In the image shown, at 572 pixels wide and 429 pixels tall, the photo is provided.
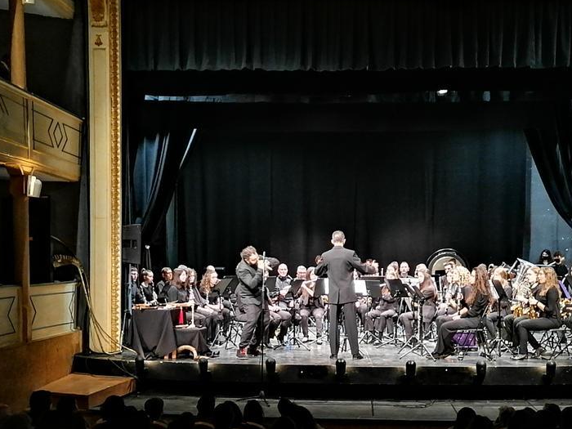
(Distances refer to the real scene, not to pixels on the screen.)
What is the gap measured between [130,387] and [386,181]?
317 inches

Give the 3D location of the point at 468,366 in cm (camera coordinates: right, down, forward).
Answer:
(220, 183, 834)

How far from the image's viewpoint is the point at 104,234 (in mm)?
10174

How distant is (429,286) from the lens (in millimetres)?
10132

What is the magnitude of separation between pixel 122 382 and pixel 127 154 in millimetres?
3335

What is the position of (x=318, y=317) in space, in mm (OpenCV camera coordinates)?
(526, 1665, 11391)

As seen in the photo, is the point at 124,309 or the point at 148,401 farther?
the point at 124,309

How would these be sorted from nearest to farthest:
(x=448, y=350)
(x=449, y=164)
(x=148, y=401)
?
(x=148, y=401), (x=448, y=350), (x=449, y=164)

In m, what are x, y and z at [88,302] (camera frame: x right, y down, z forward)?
(-2.70, 1.22, 9.92)

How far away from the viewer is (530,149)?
11.4 meters

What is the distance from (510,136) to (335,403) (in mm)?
8712

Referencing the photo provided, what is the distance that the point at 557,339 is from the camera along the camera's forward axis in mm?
10776

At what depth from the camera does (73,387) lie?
8.51m

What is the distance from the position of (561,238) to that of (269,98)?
22.8 feet

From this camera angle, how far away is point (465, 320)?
357 inches

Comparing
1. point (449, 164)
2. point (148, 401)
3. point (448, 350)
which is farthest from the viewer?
point (449, 164)

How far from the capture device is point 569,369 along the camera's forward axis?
8271mm

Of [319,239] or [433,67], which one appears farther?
[319,239]

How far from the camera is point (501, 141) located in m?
14.9

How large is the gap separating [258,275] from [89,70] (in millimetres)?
3783

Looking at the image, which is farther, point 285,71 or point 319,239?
point 319,239

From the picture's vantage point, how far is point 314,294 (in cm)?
1023

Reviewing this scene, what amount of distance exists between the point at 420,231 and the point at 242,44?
671 centimetres
